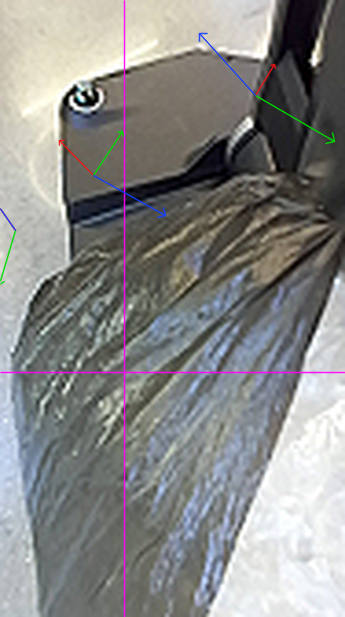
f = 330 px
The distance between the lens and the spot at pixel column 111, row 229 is 52 centimeters.
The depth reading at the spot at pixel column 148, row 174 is 50 centimeters.
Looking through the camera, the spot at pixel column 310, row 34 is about 27 centimeters away.
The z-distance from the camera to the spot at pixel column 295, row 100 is 28 centimeters.
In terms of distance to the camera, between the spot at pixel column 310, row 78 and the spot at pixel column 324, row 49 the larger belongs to the spot at pixel column 310, row 78.
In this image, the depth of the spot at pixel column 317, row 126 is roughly 24 centimeters.
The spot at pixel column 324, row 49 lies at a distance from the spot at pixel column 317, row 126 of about 4 centimeters.
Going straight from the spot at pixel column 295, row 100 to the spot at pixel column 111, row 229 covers 32 centimeters.
